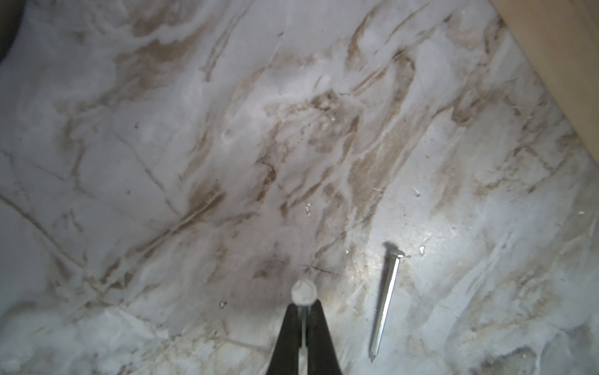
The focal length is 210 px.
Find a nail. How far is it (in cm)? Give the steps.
Pixel: (396, 253)
Opposite edges: (378, 352), (397, 248)
Apparent size = √((397 − 378)² + (352 − 248)²) = 106 px
True size ≈ 5.5 cm
Distance from the camera = focal length × true size ÷ apparent size = 210 × 5.5 ÷ 106 = 10.9 cm
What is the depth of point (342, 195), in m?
0.10
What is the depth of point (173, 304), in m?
0.11
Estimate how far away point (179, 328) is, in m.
0.11
